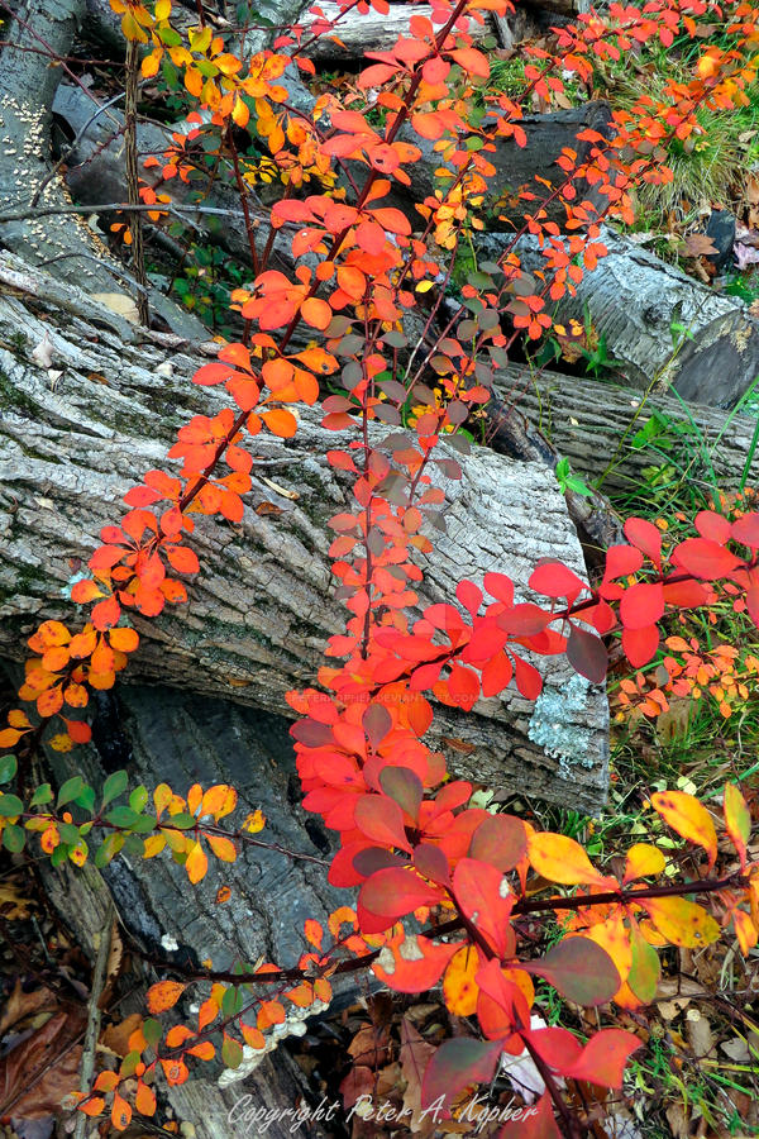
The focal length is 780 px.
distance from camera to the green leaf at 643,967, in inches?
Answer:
Measured from the camera, the green leaf at 643,967 is 10.4 in away.
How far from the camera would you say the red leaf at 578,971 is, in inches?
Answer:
Relative to the camera, the red leaf at 578,971 sits at a depth of 9.2 in.
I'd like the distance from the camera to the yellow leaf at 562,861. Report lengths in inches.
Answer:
The estimated depth of the yellow leaf at 562,861 from the camera is 10.2 in.
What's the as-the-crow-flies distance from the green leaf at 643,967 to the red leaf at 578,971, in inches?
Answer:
A string stretched from the green leaf at 643,967 to the red leaf at 578,971 would measure 1.7 in.
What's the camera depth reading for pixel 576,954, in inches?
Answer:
Along the camera's viewing axis, pixel 576,954 is 9.4 in out.
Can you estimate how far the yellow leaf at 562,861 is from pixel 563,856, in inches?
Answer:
The 3D distance between pixel 563,856 and the yellow leaf at 562,861 comes to 0.1 in.
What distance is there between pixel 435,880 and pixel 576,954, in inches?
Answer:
As the crow flies, pixel 435,880 to pixel 576,954 is 1.9 in.
